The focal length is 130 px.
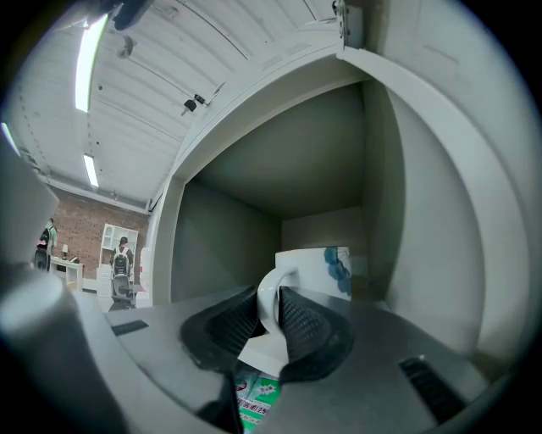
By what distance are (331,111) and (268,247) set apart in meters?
0.342

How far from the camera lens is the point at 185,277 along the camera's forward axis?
6.18 inches

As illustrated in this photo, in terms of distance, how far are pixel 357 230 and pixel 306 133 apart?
1.122ft

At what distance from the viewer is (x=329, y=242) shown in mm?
380

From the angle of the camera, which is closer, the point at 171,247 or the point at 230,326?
the point at 230,326

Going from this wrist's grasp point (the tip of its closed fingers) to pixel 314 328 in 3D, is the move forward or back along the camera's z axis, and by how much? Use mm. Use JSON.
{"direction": "back", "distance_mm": 47}

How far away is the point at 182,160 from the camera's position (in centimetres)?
14.6

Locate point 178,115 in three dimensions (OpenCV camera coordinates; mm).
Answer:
(-1198, -1356, 1176)

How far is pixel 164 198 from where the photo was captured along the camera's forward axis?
15.6 centimetres

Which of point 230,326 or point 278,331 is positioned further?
point 278,331

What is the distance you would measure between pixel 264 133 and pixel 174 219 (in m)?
0.167

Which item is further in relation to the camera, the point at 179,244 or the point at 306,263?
the point at 179,244

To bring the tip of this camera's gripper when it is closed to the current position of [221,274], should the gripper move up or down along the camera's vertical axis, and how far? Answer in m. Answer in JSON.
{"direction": "down", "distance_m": 0.046}

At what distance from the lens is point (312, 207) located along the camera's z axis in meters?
0.343

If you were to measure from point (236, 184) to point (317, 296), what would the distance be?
7.92 inches

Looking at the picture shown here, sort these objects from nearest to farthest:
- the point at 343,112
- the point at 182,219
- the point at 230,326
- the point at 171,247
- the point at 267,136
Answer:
the point at 230,326 → the point at 343,112 → the point at 267,136 → the point at 171,247 → the point at 182,219

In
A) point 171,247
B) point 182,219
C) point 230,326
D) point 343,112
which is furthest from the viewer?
point 182,219

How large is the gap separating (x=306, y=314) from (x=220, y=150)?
0.545 feet

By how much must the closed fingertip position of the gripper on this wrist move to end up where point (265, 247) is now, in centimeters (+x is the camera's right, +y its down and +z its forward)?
(-0.7, 2.6, 25.6)

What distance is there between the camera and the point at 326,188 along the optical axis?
23.7 cm

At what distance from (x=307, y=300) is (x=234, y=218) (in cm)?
22.9

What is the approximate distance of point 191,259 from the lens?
173mm

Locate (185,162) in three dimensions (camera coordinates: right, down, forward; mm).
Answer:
(-113, -77, 145)

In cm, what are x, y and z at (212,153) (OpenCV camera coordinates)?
(-6.7, -7.7, 13.1)

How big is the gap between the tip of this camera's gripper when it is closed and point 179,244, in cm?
13.6

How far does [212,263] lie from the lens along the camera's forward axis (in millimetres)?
205

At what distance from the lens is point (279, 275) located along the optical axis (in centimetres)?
10.6
